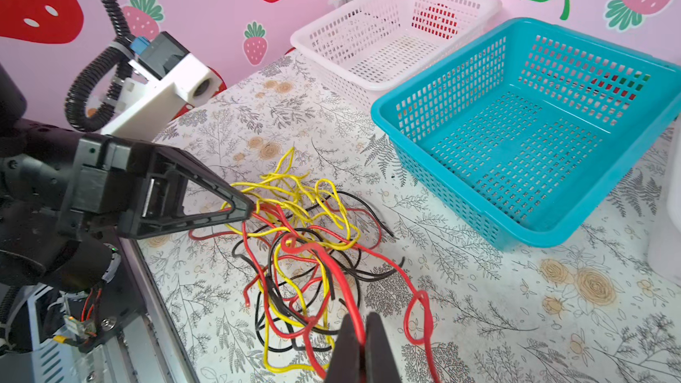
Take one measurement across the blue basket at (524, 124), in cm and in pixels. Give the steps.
Actual size ≈ 27.2 cm
Opposite edges: (465, 47), (617, 182)
Apparent size = √((617 - 465)² + (182 - 47)²) = 203 px
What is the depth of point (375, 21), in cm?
64.8
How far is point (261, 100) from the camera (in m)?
0.601
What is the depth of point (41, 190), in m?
0.191
